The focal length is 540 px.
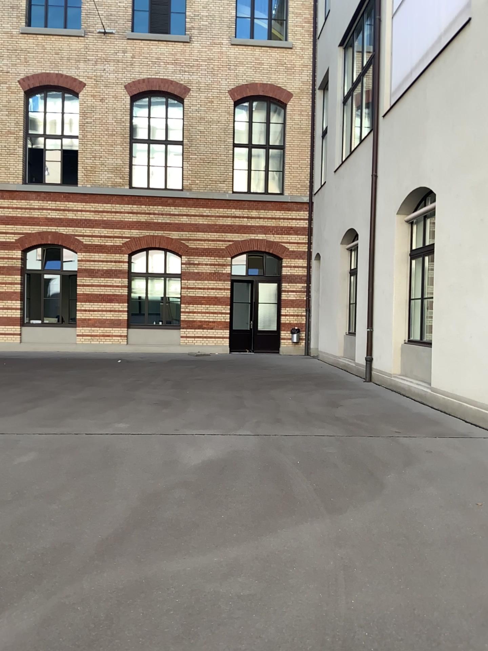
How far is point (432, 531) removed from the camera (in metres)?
3.35

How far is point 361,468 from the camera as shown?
15.2 feet

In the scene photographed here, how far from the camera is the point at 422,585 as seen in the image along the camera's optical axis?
8.85 feet

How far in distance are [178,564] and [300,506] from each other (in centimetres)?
114

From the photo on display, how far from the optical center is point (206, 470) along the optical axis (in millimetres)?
4492

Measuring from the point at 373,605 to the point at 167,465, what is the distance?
244 centimetres

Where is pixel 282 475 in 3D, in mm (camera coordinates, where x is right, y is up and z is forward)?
(301, -1233, 4406)

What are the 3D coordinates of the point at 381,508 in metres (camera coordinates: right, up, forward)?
(0.93, -1.27, 3.72)

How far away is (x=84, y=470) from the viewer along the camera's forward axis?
174 inches

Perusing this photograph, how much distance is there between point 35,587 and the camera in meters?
2.64

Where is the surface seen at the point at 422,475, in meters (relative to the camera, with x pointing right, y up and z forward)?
(1.46, -1.26, 4.49)

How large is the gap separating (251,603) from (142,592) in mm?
529

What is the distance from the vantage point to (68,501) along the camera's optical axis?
149 inches

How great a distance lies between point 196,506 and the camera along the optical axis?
3721 mm

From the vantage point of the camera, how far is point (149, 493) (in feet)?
13.0
